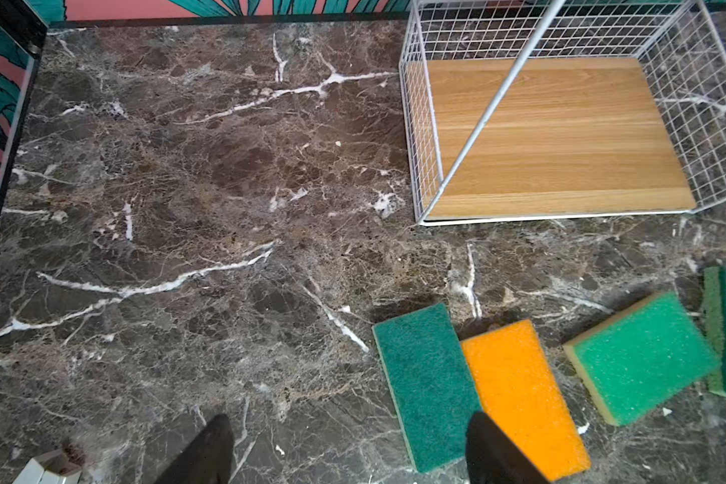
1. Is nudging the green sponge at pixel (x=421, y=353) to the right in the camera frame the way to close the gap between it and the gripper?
no
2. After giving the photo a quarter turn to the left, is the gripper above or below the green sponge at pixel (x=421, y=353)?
below
